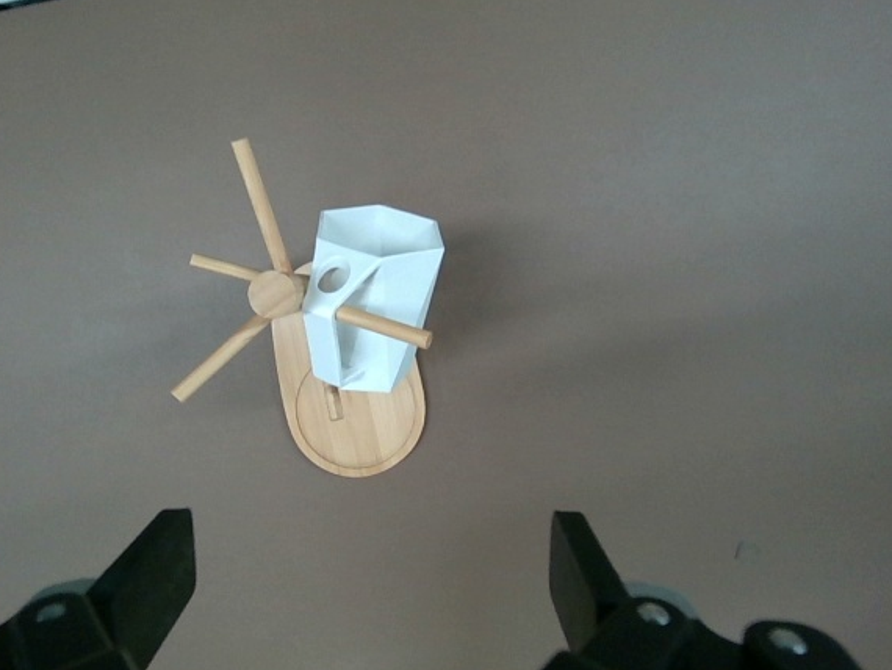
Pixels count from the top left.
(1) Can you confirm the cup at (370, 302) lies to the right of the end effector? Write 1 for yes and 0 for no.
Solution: 0
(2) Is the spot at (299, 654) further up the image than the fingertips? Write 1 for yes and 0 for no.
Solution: 0
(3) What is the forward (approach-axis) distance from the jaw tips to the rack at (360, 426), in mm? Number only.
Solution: 431
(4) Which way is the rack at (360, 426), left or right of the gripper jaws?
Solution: left
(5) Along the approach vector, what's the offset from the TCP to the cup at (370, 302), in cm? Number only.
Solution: 19.3
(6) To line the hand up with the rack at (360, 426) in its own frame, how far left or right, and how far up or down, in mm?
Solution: 39 to the left and 83 down
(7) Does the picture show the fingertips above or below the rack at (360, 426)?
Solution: below
